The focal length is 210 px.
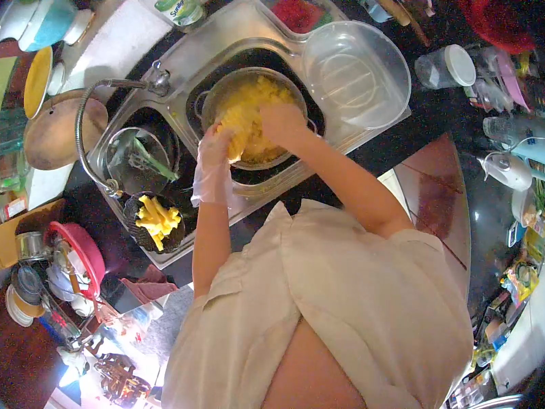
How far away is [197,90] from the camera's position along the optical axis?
1.466 ft

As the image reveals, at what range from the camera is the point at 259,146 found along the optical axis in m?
0.536

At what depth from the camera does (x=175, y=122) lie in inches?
18.12

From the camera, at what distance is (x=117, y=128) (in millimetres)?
456

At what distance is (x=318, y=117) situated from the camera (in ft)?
1.488

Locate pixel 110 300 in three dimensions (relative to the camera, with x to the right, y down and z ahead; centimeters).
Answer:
(-88.3, 52.8, 80.3)

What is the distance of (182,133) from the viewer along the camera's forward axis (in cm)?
47.1

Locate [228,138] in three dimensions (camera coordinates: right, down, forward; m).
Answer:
(-0.086, -0.131, 0.395)

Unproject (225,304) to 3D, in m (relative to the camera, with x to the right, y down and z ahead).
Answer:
(-0.054, 0.118, 0.224)

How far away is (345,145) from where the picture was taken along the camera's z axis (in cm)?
44.1

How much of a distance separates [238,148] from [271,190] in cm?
13.4

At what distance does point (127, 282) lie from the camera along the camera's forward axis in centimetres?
66.7

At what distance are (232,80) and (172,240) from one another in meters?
0.485

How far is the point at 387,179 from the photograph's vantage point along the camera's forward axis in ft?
3.983

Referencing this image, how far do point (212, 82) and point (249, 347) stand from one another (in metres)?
0.540
